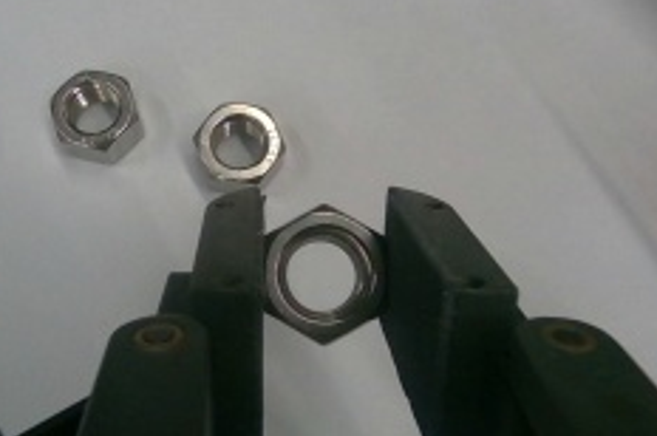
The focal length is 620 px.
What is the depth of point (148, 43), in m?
0.17
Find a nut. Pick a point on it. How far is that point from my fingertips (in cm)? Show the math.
Where the fingertips would meet: at (316, 250), depth ≈ 11.2 cm
Nut: at (94, 120), depth ≈ 16.5 cm
Forward = object depth - fingertip depth = 16.5 - 11.2 = 5.3 cm
Right of the fingertips ≈ -5.5 cm
Down from the fingertips ≈ -3.2 cm
Distance = √(forward² + right² + down²) = √(5.3² + (-5.5)² + (-3.2)²) = 8.3 cm
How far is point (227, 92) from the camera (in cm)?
16.9
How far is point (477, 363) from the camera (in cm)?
7.6
